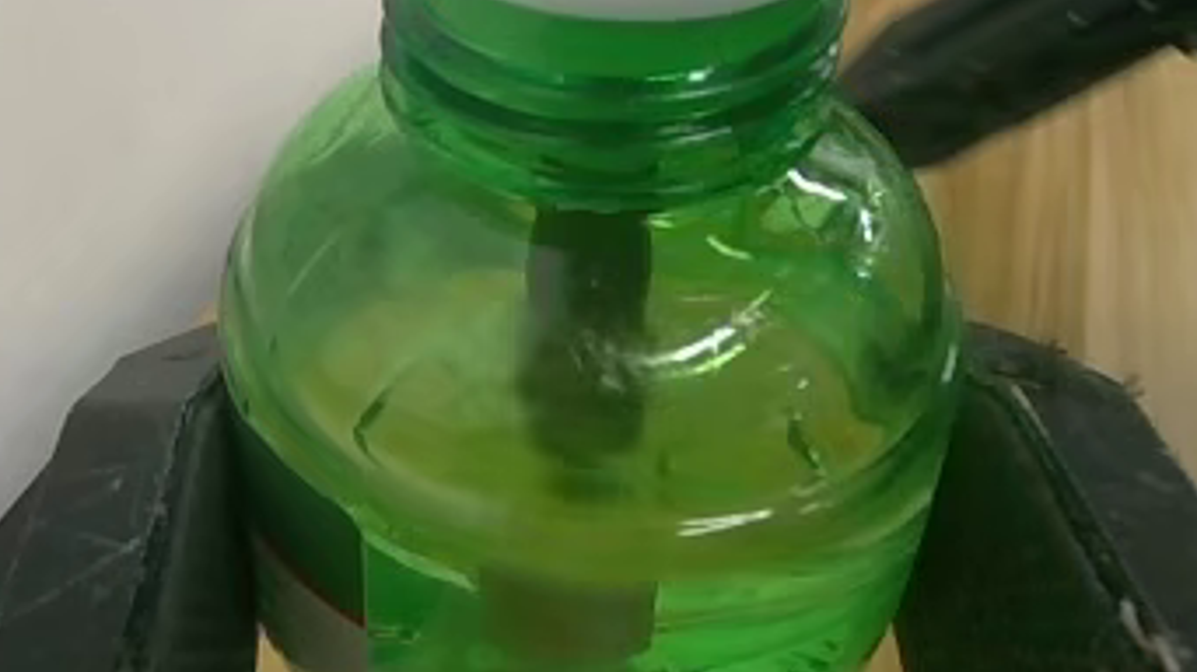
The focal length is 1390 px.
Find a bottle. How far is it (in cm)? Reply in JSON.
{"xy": [586, 313], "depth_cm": 7.1}
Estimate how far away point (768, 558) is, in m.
0.073
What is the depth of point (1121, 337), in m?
0.395
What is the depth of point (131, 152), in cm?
38.4
